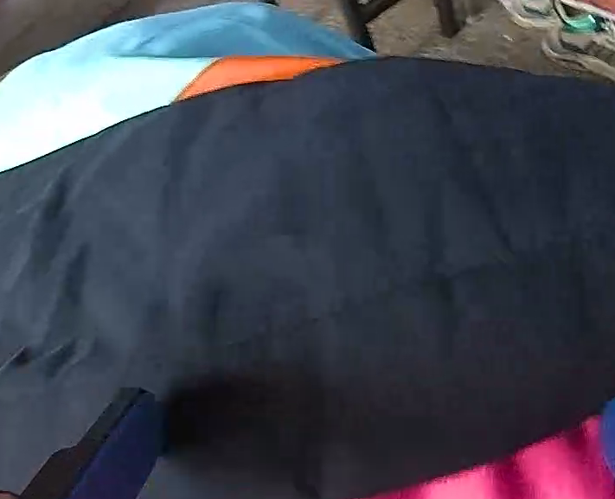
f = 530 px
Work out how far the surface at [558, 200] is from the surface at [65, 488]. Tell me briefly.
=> It's about 14.6 centimetres.
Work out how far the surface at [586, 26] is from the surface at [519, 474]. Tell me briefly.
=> It's about 93.4 centimetres.
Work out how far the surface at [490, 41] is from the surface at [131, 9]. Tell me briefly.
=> It's about 115.0 centimetres.
